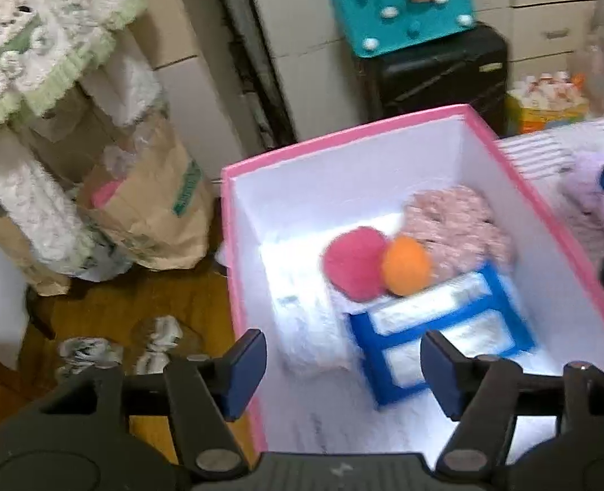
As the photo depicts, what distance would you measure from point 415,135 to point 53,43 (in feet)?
2.208

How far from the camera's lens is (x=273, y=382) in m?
0.259

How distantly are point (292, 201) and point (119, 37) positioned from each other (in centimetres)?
83.4

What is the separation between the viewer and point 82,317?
51.41 inches

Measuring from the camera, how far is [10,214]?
0.660 meters

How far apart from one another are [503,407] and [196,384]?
0.069 m

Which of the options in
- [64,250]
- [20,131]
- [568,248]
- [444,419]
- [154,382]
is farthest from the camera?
[64,250]

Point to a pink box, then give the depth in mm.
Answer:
(352, 135), 323 mm

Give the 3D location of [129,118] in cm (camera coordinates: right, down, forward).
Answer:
(-46.2, -33.3, 101.9)

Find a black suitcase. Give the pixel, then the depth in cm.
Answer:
(436, 73), 82.9 cm

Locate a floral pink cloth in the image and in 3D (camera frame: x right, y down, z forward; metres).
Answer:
[459, 225], at (0.129, -0.017, 0.330)

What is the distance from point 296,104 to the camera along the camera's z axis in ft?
3.571

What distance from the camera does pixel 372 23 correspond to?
30.40 inches

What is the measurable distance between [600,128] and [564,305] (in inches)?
12.63

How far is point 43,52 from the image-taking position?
0.585 m

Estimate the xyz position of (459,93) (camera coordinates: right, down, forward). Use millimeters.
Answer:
(357, -350, 876)

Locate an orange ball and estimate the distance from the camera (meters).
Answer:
(408, 267), 0.312 meters

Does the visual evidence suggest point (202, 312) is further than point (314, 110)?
Yes

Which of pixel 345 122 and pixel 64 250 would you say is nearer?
pixel 64 250

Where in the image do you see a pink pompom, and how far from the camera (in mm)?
(355, 264), 332 mm

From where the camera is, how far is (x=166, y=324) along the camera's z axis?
3.755 feet

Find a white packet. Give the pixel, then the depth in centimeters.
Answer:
(307, 321), 32.5 centimeters

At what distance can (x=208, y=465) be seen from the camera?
60mm
